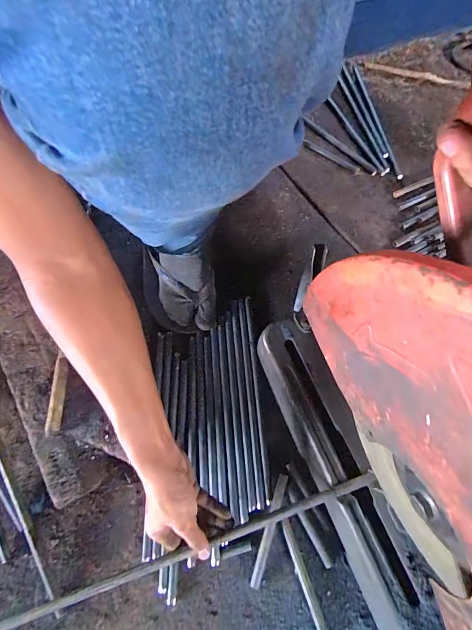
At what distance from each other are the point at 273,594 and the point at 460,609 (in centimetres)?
29.2

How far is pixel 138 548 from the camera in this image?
47.0 cm

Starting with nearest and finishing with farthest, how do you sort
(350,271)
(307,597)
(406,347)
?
(406,347)
(350,271)
(307,597)

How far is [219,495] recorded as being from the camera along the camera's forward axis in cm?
48.0

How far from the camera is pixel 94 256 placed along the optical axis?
0.335 metres

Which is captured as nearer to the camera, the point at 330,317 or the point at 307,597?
the point at 330,317

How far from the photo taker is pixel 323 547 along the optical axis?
458 millimetres

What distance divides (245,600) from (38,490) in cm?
31.9

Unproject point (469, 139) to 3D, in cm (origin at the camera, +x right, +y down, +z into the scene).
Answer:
(13.3, -9.9, 19.7)

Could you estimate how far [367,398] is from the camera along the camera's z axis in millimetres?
254

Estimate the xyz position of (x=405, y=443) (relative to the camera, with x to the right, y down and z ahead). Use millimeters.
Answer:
(109, 82, 223)

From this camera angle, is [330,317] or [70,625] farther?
[70,625]

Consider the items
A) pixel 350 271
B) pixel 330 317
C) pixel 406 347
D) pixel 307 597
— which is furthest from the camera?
pixel 307 597

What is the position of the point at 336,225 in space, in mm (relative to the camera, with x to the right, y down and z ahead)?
(186, -166, 643)

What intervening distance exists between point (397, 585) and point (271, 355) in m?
0.299

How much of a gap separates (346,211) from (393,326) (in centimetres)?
51.0

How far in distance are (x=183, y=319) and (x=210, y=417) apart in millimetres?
157

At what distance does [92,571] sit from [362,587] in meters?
0.353

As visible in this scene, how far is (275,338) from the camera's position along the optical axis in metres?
0.498

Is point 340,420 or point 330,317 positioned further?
point 340,420

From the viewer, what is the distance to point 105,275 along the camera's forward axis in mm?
345

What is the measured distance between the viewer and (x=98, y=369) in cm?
34.1

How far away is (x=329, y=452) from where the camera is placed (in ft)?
1.465
